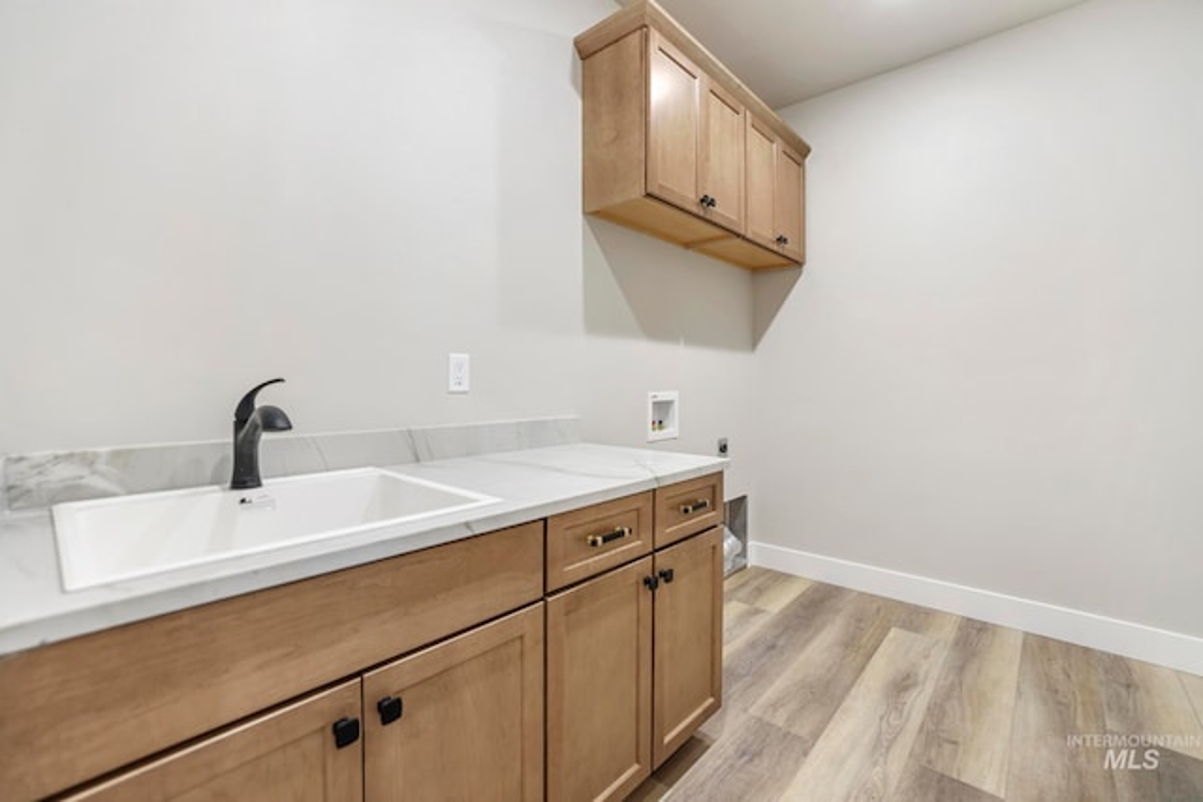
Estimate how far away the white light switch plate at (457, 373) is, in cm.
158.2
